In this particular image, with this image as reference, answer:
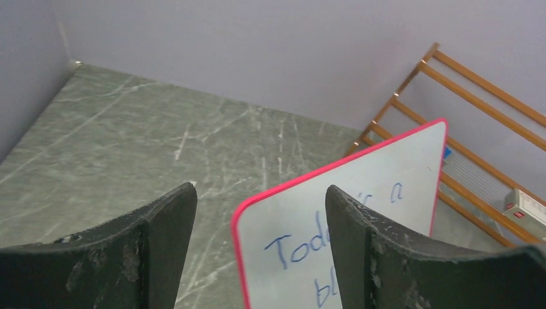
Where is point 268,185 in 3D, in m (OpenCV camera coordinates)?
(-0.008, 0.063, 0.606)

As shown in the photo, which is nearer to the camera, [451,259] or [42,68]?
[451,259]

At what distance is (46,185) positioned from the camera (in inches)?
18.81

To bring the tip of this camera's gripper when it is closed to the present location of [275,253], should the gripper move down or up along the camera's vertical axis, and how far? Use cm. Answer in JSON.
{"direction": "down", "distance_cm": 9.1}

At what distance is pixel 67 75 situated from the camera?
2.162 ft

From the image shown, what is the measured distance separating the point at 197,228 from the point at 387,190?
331 millimetres

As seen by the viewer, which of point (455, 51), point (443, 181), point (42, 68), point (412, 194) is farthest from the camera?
point (455, 51)

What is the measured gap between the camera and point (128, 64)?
67.3 cm

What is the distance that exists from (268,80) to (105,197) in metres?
0.438

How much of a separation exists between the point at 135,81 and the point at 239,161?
0.331m

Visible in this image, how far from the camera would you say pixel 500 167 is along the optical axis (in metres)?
0.817

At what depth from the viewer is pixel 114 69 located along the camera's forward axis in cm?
68.2

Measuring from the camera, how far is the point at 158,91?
67.7 cm

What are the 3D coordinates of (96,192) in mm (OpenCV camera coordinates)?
(-316, 65, 495)

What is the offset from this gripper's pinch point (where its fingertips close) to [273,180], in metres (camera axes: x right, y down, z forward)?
(0.008, 0.036, 0.468)

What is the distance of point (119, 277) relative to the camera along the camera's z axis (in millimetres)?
75

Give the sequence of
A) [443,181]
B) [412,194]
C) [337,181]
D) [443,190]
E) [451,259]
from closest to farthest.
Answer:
[451,259]
[337,181]
[412,194]
[443,181]
[443,190]

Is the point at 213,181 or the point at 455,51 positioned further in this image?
the point at 455,51

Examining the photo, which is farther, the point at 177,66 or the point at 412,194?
the point at 177,66

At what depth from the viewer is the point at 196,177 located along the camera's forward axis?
56.8 cm

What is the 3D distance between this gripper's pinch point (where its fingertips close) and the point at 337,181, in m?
0.212

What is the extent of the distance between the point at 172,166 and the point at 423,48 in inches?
23.79

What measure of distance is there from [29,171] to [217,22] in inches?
17.82

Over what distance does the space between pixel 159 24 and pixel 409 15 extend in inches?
20.72

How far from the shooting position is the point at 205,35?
613mm

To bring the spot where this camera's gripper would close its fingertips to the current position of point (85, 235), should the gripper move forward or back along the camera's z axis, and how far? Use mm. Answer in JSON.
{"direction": "back", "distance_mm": 67}

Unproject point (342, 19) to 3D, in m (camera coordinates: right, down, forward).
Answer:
(0.147, -0.284, 0.575)
